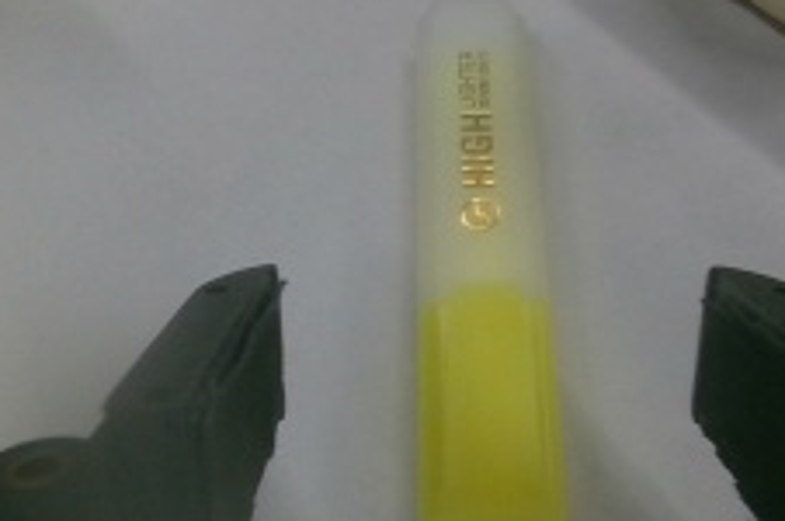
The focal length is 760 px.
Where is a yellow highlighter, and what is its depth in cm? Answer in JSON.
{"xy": [488, 272], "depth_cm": 13.6}
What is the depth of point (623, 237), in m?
0.16
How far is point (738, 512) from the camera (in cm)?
12.7
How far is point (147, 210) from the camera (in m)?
0.17
